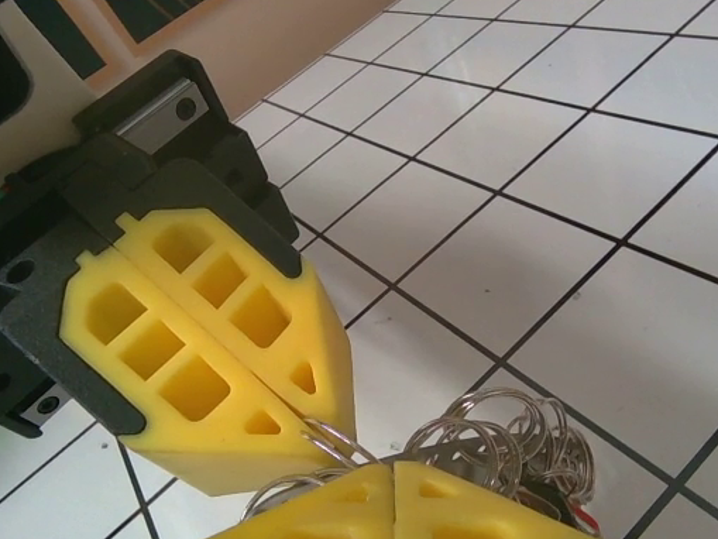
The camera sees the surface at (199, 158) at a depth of 165 mm.
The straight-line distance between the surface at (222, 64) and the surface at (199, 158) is 619 mm.
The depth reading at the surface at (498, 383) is 282 mm.
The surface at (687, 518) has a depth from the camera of 205 mm.
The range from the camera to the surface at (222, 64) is 725 mm.
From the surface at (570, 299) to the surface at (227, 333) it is 233 mm.
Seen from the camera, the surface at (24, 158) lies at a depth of 139 mm.
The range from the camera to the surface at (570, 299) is 298 mm.
